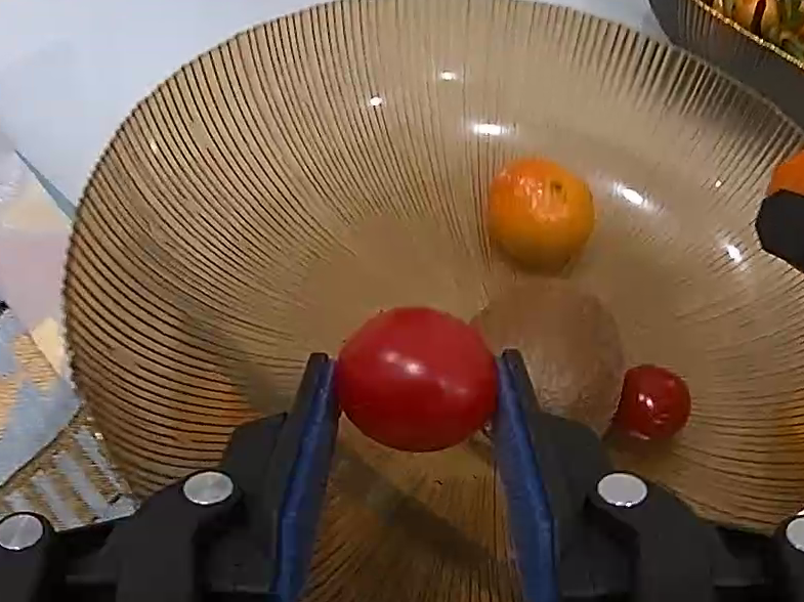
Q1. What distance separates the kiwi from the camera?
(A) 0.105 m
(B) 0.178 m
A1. B

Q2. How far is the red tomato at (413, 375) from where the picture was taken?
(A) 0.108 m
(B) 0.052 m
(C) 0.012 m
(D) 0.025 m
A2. A

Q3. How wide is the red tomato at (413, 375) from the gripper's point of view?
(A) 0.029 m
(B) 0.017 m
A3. A

